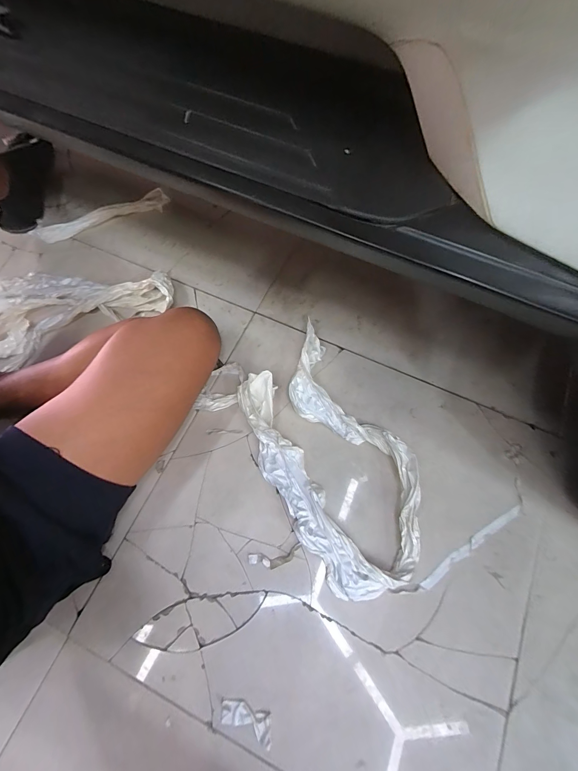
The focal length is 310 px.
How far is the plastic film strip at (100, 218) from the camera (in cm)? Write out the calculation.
Opposite edges: (39, 238), (168, 196)
Real size ~ 31.3 cm
Apparent size = sqrt((168 - 39)**2 + (238 - 196)**2) = 136 px
Depth = focal length * real size / apparent size = 310 * 31.3 / 136 = 71.3 cm
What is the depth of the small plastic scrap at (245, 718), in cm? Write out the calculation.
Opposite edges: (220, 704), (270, 732)
Real size ~ 7.9 cm
Apparent size = sqrt((270 - 220)**2 + (732 - 704)**2) = 57 px
Depth = focal length * real size / apparent size = 310 * 7.9 / 57 = 43.0 cm
